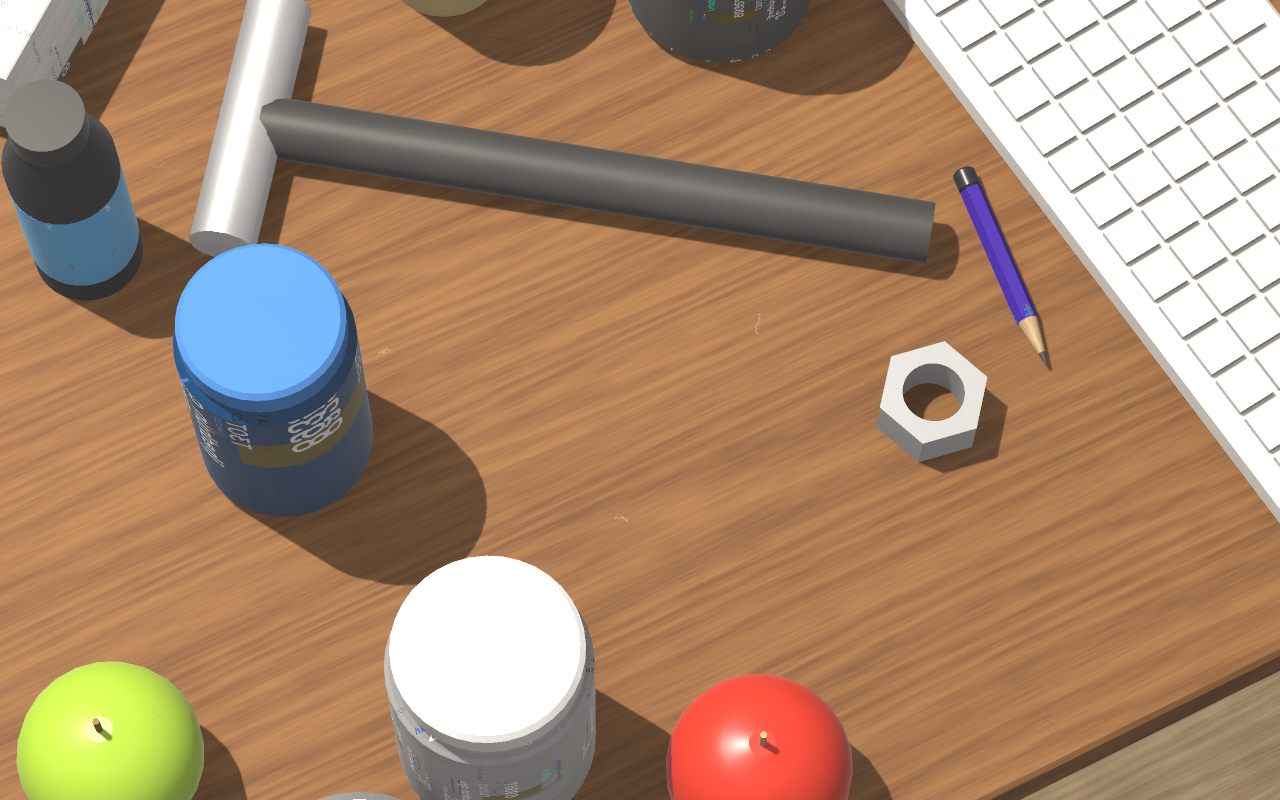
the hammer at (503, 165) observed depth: 1.4 m
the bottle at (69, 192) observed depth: 1.3 m
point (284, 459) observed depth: 1.3 m
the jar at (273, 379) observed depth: 1.3 m
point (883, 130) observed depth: 1.5 m
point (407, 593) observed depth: 1.4 m
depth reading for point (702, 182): 1.4 m
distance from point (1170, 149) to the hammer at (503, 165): 0.3 m
